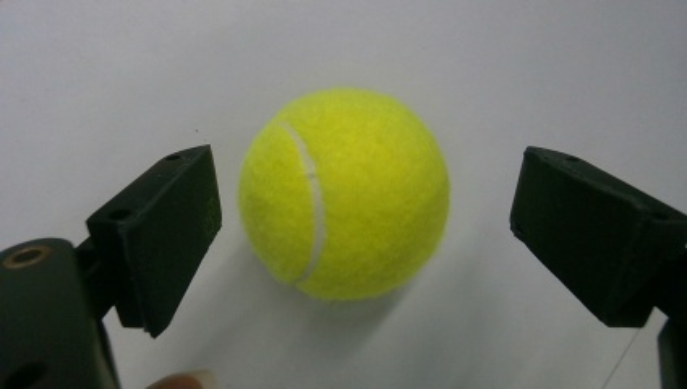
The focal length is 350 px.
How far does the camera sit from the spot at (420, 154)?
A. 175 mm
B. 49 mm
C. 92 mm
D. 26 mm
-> C.
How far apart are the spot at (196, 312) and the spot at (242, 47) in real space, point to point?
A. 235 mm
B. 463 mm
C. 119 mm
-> C.
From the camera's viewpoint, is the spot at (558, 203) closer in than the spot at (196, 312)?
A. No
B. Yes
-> B.
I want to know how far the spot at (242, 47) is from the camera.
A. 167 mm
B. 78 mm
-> A.
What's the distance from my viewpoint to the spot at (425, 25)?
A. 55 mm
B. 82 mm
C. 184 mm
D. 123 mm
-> C.
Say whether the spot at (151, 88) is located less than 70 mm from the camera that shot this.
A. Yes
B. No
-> B.
